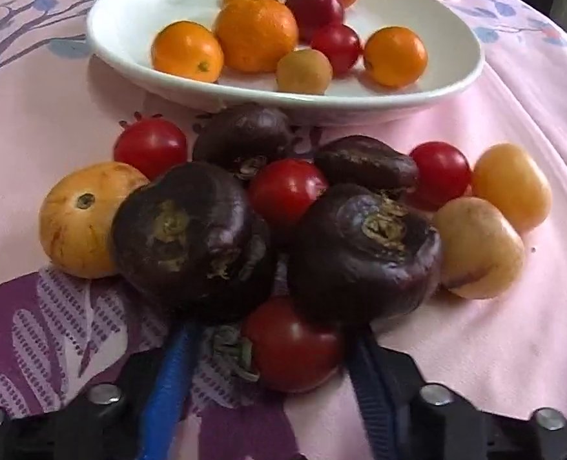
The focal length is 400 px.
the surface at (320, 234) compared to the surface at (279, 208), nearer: surface at (320, 234)
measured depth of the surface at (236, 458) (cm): 10.3
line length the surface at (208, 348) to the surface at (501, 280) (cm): 10.2
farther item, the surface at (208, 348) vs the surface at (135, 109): surface at (135, 109)
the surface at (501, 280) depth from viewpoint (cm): 12.1
